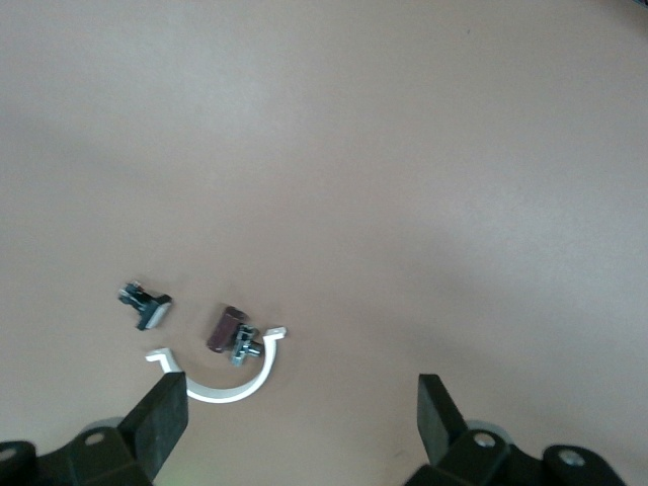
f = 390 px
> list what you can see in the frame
Two black gripper fingers, a white curved piece, a small black part with a pale face, and a small dark brown and metallic part on a plain beige surface.
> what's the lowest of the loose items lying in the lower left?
It's a thin white curved piece shaped like a wide U.
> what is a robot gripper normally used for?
Grasping and holding objects.
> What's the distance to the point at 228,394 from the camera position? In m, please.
The depth is 0.570 meters.
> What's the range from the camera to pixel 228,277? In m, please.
That's 0.547 meters.
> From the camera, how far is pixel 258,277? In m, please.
0.547 meters.
